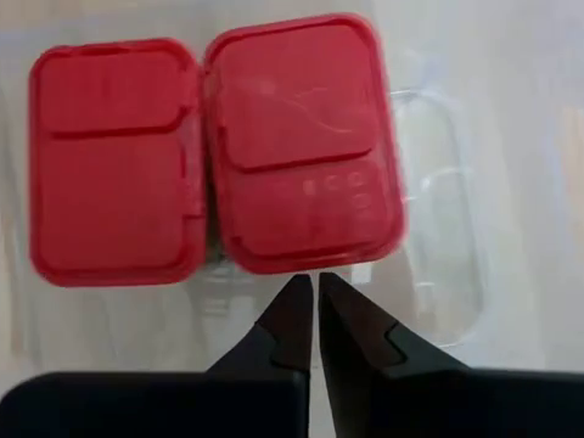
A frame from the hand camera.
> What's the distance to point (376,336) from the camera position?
Point (376,336) sits about 0.070 metres away.
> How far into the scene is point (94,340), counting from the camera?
Around 0.184 metres.
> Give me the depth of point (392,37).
About 0.190 metres from the camera.
